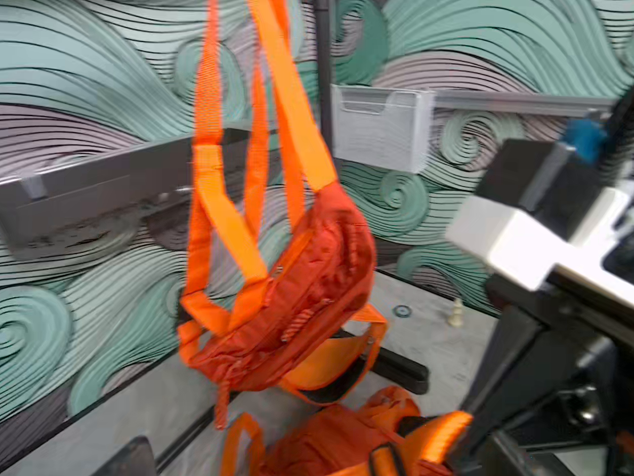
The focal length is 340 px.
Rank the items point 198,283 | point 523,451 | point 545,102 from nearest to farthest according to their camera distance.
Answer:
point 523,451, point 198,283, point 545,102

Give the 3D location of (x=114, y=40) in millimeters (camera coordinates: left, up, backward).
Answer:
(322, 292, -553)

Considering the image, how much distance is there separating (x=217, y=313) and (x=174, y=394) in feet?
0.947

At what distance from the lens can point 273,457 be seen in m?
0.454

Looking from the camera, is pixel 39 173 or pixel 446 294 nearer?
pixel 39 173

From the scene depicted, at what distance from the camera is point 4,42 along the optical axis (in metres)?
0.459

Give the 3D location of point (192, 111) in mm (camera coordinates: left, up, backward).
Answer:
(245, 231, -676)

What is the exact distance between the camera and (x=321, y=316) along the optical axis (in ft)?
1.349

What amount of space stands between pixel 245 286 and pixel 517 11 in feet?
2.051

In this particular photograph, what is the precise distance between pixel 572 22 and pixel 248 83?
0.592 meters

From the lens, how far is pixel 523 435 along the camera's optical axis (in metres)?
0.163

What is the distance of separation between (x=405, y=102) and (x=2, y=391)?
0.845m

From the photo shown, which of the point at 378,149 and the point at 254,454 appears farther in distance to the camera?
the point at 378,149

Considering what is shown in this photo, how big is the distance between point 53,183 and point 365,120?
0.578 m

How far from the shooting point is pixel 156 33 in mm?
597

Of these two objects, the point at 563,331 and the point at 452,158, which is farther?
the point at 452,158

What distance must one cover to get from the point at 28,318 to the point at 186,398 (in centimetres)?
28.1

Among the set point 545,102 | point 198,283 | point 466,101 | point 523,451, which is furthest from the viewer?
point 466,101

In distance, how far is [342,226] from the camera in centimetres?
39.4

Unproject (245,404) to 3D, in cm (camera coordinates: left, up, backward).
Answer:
(12.5, -27.4, -58.6)

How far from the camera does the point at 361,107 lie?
755mm

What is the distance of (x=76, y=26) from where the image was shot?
51.4 centimetres

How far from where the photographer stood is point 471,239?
0.127m
